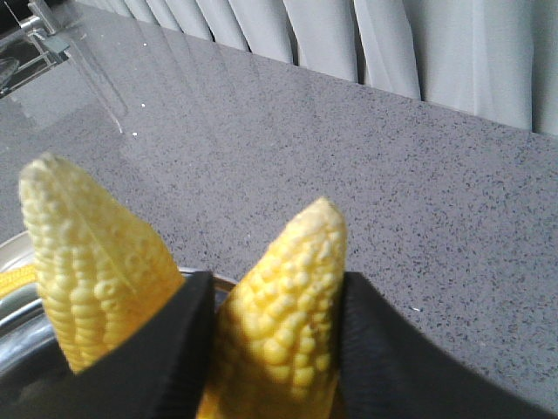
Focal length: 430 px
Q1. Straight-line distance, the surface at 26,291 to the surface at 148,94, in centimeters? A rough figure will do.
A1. Straight line: 52 cm.

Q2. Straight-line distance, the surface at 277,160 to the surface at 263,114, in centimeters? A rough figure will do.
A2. Straight line: 10 cm.

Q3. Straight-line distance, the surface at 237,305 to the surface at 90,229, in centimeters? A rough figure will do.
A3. Straight line: 5 cm.

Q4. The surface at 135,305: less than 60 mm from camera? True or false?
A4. False

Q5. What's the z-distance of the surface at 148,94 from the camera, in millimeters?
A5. I'd say 707 mm.

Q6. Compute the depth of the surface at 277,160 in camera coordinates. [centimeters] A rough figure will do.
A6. I'd estimate 47 cm.

